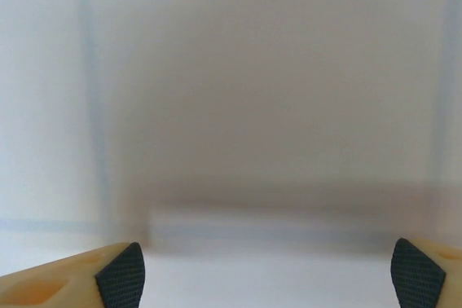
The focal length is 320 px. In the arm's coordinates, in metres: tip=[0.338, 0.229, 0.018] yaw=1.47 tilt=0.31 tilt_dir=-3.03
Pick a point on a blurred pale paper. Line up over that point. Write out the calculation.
Blurred pale paper: at (268, 291)
Going straight down, the gripper lands at: (269, 242)
Offset right in the image ≈ -0.001 m
Offset up in the image ≈ -0.017 m
Image right, in the arm's axes = (cos(yaw), sin(yaw)) = (cos(1.47), sin(1.47)) = (0.101, 0.995)
Image up, in the arm's axes = (-sin(yaw), cos(yaw)) = (-0.995, 0.101)
Move = offset right * image right + offset up * image up = -0.001 * (0.101, 0.995) + (-0.017) * (-0.995, 0.101) = (0.017, -0.003) m
New position = tip + move = (0.338, 0.229) + (0.017, -0.003) = (0.355, 0.226) m
Length of the move = sqrt(0.017^2 + (-0.003)^2) = 0.017 m
Lined up to begin with (within 0.02 m)? 0.017 < 0.02, so yes
